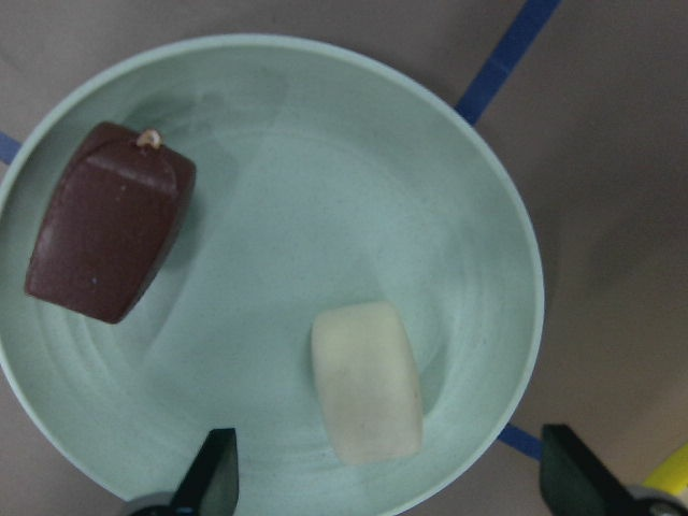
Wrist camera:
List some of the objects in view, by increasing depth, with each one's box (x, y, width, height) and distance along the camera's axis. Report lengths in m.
- dark brown block: [25, 123, 171, 199], 0.145 m
- white rectangular block: [312, 302, 110, 162], 0.175 m
- light green bowl: [0, 35, 543, 481], 0.183 m

